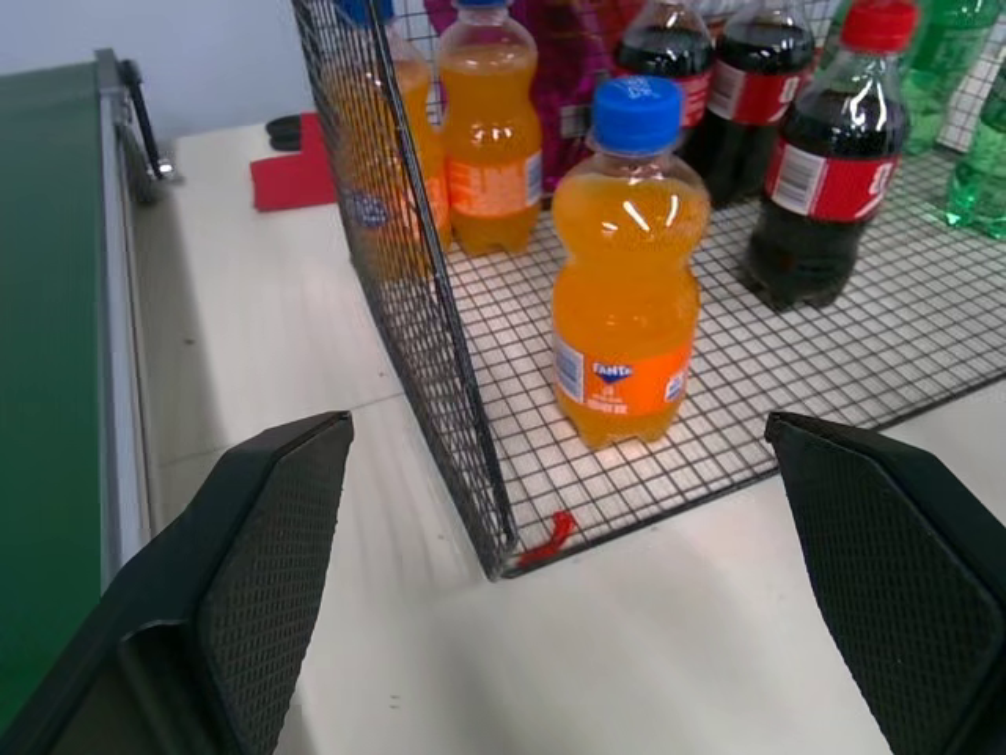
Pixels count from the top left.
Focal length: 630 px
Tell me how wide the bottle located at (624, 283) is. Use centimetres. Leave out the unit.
4.9

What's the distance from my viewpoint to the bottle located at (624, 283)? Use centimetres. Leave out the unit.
23.5

